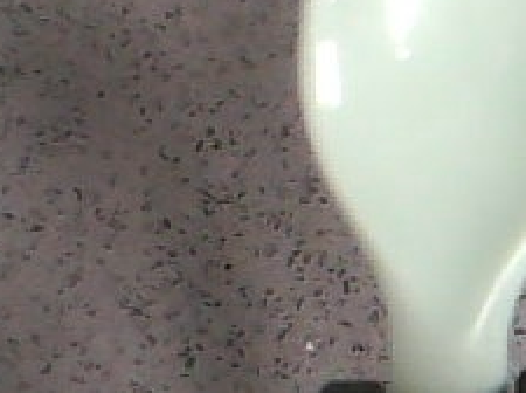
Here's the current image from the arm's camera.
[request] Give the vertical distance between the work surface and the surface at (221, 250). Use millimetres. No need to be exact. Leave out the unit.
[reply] 0
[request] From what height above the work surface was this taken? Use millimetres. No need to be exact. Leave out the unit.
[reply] 266
